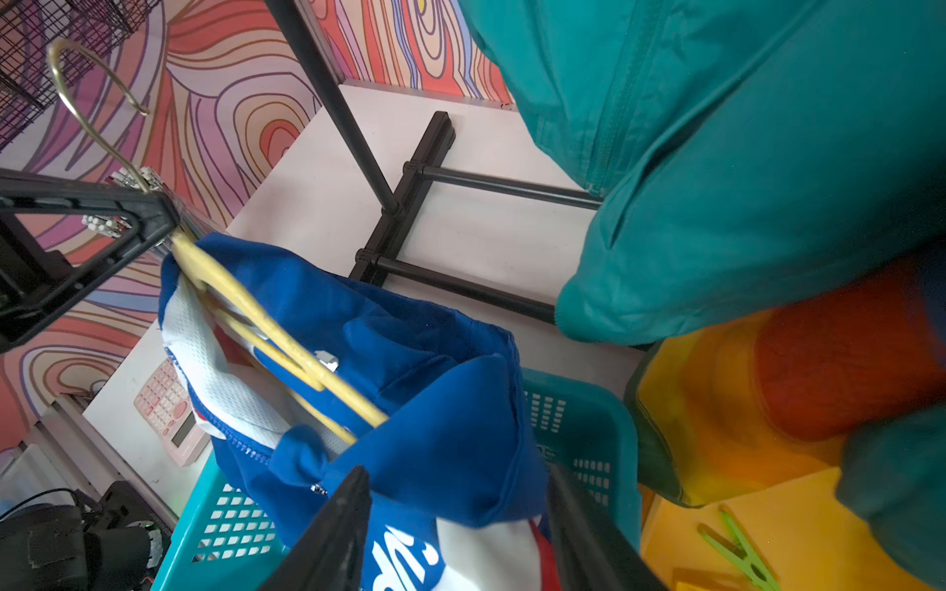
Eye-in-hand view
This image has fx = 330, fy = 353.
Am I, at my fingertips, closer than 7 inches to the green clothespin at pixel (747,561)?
no
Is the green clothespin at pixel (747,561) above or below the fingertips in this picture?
below
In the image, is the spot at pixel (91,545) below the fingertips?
yes
